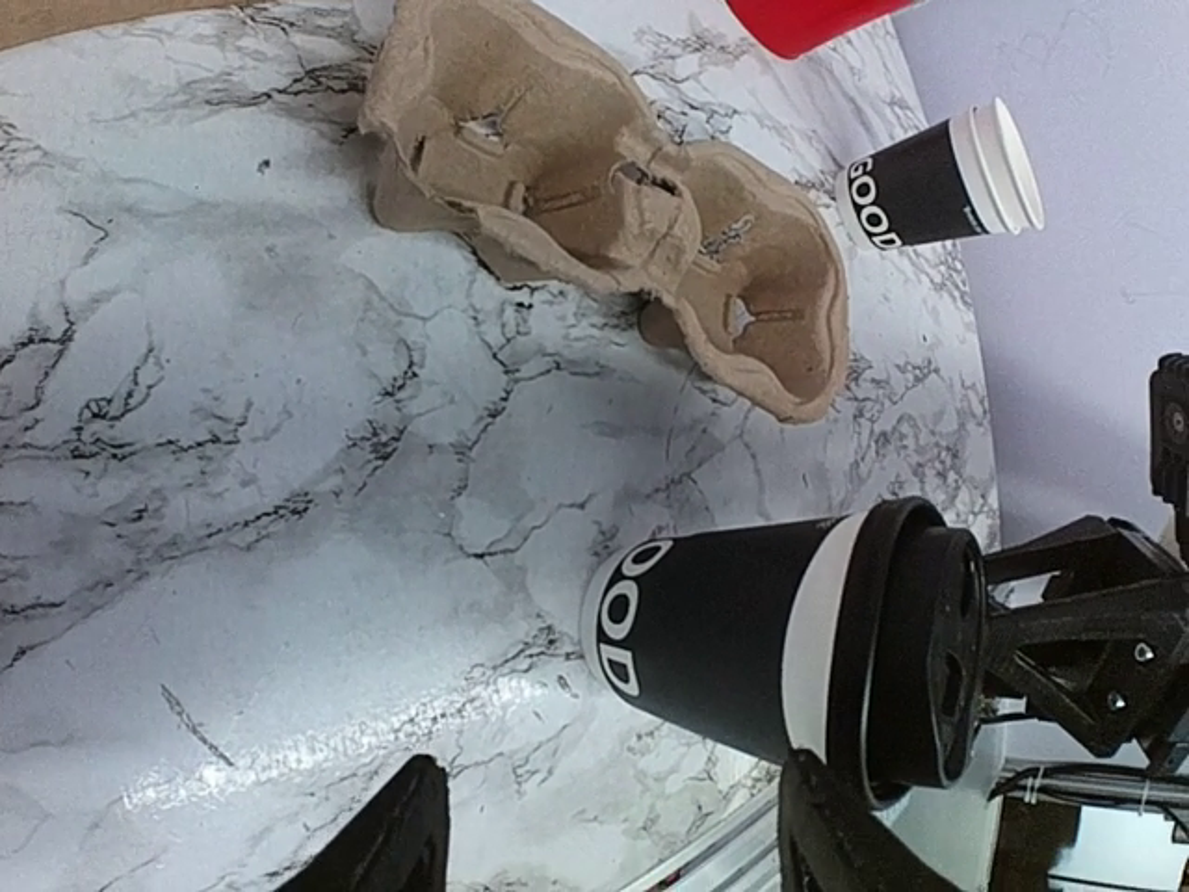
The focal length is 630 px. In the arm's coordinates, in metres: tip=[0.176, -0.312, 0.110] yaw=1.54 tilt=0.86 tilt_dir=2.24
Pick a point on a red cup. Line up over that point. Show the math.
Red cup: at (790, 26)
Going straight down, the gripper lands at: (382, 666)
Offset right in the picture: about 0.227 m
Offset up in the picture: about 0.346 m
Picture right, in the arm's axes = (cos(yaw), sin(yaw)) = (cos(1.54), sin(1.54)) = (0.031, 1.000)
Picture up, in the arm's axes = (-sin(yaw), cos(yaw)) = (-1.000, 0.031)
Move = offset right * picture right + offset up * picture up = 0.227 * (0.031, 1.000) + 0.346 * (-1.000, 0.031) = (-0.339, 0.238) m
Goal = tip + move = (0.176, -0.312) + (-0.339, 0.238) = (-0.163, -0.074) m
Length of the move = sqrt((-0.339)^2 + 0.238^2) = 0.414 m
Lined up already (within 0.02 m)? 0.414 >= 0.02, so no
